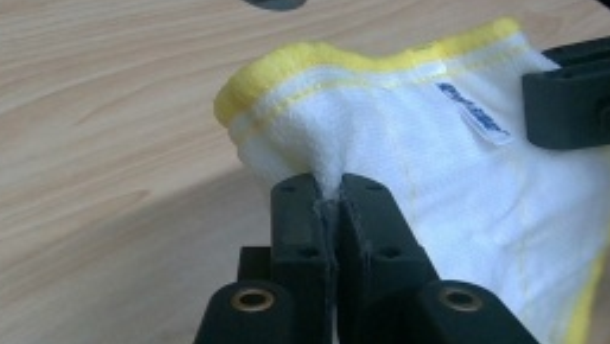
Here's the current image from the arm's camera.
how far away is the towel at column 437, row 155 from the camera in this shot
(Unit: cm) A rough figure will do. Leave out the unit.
12
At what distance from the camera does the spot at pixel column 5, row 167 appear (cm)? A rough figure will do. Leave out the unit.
20
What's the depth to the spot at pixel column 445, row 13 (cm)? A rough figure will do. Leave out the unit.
35
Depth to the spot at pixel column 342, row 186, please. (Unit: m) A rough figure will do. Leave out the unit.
0.10
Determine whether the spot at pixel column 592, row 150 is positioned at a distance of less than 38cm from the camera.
yes
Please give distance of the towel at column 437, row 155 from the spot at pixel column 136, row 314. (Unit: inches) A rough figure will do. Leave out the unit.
5
